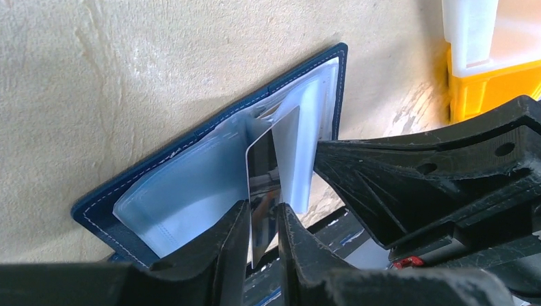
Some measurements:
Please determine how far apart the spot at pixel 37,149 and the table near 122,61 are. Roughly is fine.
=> 4 centimetres
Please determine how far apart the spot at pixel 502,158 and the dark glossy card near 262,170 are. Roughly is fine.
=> 11 centimetres
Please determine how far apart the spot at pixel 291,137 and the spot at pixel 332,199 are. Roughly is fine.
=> 14 centimetres
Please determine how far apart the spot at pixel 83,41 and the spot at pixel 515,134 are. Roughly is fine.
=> 17 centimetres
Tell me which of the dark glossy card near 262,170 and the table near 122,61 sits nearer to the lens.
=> The table
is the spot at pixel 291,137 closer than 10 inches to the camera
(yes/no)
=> Yes
